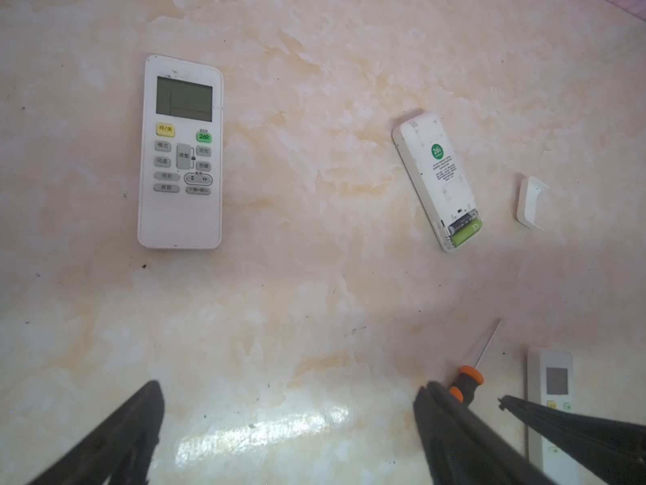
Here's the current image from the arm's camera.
Point [532, 249] or the batteries near [466, 230]: which one is farther away from the camera? Answer in a sentence. The more distant is point [532, 249].
Distance of the table near [311, 294] from the lens? Answer in a sentence. It's 22.8 cm away.
How far apart are the table near [311, 294] and the remote near [437, 176] in real space, point to point? Tell me briefly. Just about 16.5 cm.
From the camera's viewpoint, is point [414, 34] closer in than point [383, 196]? Write 1 for yes and 0 for no. 0
The remote near [437, 176] is how far from the camera? Answer in a sentence. I'd say 28.0 cm.
Give the depth of point [260, 352] relative to the camera. Tell me briefly. Roughly 20.4 cm.
Q: distance between the batteries near [466, 230] and point [335, 231]? Answer in a sentence. I get 14.1 cm.
Say the depth of point [48, 60]. Tell me briefly. Roughly 16.4 cm from the viewpoint.
